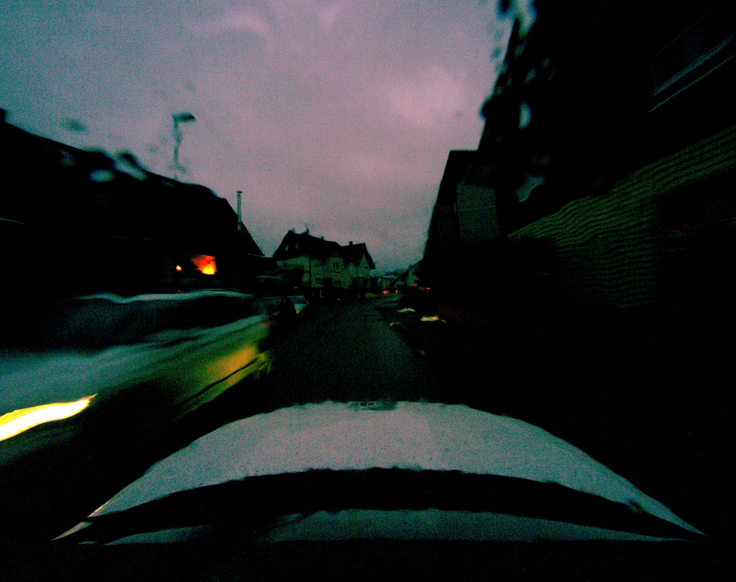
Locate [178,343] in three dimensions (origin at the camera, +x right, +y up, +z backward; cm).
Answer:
(-204, -56, -316)

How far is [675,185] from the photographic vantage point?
5212 millimetres

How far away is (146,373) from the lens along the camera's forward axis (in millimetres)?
2641

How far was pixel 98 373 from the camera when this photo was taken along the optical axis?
2.46 metres

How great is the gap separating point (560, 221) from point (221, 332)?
29.2 ft

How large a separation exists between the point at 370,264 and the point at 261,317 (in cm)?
6950

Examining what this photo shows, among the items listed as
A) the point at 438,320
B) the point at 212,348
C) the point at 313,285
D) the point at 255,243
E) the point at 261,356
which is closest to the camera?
the point at 212,348

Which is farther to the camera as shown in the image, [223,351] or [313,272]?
[313,272]

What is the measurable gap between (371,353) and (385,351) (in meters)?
0.38

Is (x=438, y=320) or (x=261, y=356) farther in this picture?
(x=438, y=320)

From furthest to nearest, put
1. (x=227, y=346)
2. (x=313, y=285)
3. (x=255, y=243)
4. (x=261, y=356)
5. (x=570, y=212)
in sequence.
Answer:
(x=313, y=285), (x=255, y=243), (x=570, y=212), (x=261, y=356), (x=227, y=346)

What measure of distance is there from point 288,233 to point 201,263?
29.4m

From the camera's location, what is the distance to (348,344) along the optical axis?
8.83 metres

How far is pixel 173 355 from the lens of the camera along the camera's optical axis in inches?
117

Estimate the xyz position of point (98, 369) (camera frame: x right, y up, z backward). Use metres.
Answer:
(-2.31, -0.66, -2.52)

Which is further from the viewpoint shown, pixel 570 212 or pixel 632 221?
pixel 570 212

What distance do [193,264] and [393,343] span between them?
56.9 ft

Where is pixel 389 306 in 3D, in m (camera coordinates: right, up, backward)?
(1.93, -1.42, -26.52)

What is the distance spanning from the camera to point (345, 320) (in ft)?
54.3

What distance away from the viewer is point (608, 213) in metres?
6.64

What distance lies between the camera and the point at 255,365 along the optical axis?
4646 millimetres

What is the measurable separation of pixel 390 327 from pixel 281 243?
40979mm

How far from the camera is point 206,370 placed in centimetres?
337
